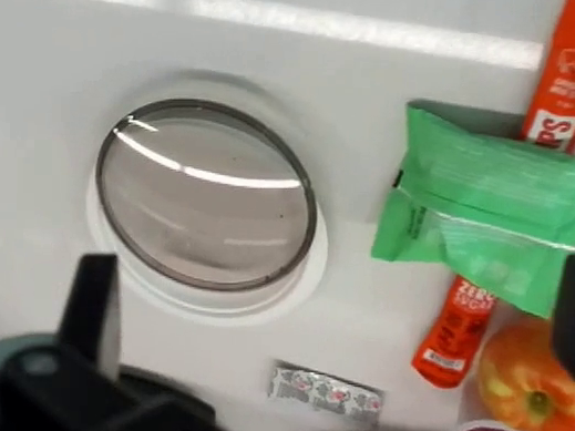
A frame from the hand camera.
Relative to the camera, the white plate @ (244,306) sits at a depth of 0.52 meters.
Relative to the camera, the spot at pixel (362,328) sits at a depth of 0.52 meters.
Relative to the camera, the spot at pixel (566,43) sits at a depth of 0.40 meters.
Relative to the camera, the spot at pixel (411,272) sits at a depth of 0.49 meters.
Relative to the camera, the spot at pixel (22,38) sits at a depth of 0.46 meters.
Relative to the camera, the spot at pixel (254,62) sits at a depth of 0.43 meters.
